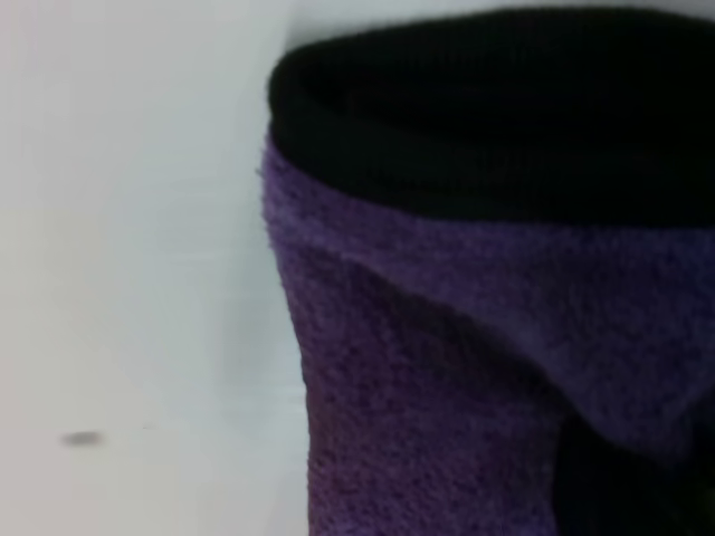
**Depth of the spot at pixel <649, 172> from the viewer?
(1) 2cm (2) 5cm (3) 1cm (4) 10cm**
(4) 10cm

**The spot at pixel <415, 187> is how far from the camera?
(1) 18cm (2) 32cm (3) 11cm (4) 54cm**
(3) 11cm

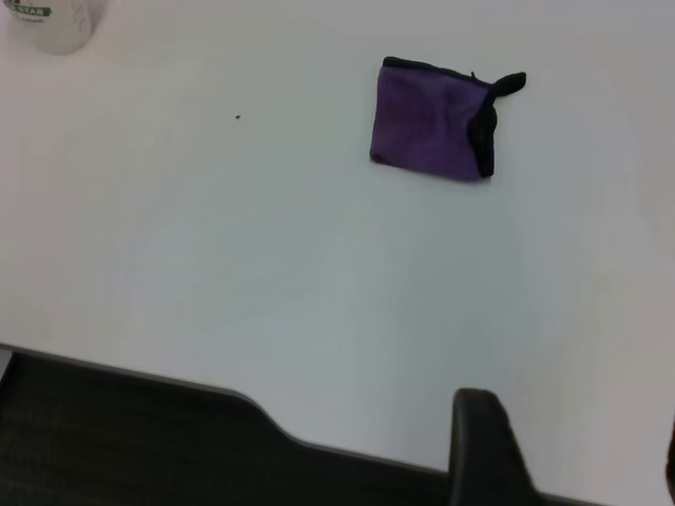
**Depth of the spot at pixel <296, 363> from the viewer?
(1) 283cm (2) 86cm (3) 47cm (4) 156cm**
(3) 47cm

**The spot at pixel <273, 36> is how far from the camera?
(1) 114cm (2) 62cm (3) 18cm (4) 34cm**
(2) 62cm

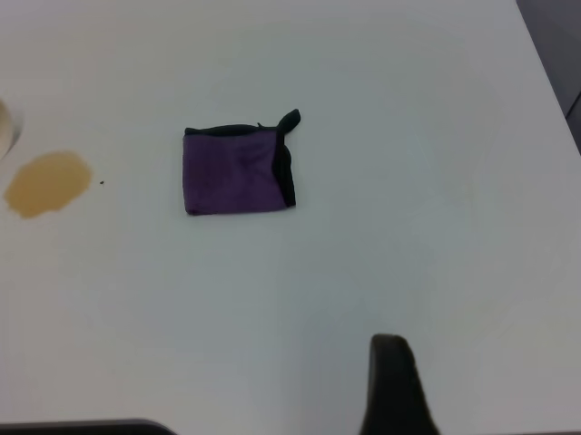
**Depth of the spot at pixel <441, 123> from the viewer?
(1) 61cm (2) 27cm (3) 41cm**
(1) 61cm

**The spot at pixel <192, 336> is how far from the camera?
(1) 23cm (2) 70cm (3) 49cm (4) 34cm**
(3) 49cm

